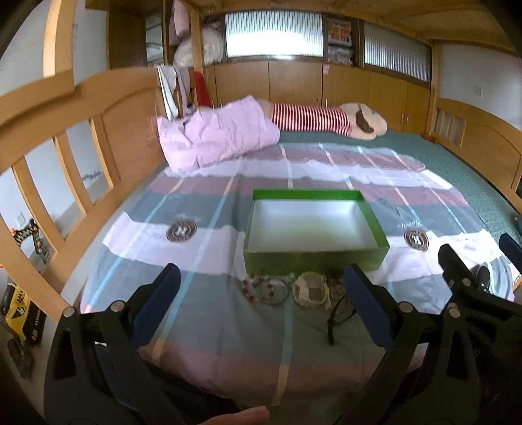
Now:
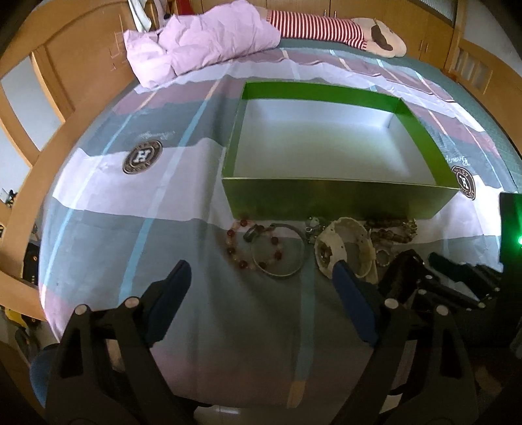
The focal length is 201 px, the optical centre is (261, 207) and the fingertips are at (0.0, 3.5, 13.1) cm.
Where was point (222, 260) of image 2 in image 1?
[240, 296]
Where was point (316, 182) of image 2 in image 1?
[297, 253]
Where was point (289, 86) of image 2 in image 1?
[283, 192]
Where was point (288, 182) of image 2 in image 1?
[277, 253]
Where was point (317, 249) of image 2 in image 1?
[294, 289]
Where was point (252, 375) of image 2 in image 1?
[255, 361]
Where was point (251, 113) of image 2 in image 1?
[258, 209]
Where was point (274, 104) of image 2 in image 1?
[273, 202]
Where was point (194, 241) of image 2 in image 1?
[224, 286]
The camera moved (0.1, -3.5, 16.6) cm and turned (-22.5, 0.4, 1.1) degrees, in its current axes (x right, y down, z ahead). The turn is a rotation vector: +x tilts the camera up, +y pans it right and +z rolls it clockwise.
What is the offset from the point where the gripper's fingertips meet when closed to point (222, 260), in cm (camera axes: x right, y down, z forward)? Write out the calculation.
Match in image 1: (240, 296)
Lens distortion: too large to triangulate
Depth: about 19.6 cm
Right of the camera: about -3.9 cm
Down from the camera: about 5.3 cm
From the fingertips = (right, down, depth) - fingertips = (-3.9, 5.3, 19.6) - (0.0, 3.5, 13.1) = (-3.9, 1.8, 6.5) cm
Between the fingers? no
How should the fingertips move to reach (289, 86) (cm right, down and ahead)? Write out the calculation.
Match in image 1: (283, 192)
Lens distortion: too large to triangulate
Depth: about 27.0 cm
Right of the camera: about 4.4 cm
Down from the camera: about -18.7 cm
From the fingertips = (right, down, depth) - fingertips = (4.4, -18.7, 27.0) - (0.0, 3.5, 13.1) = (4.4, -22.2, 13.9) cm
Between the fingers? no
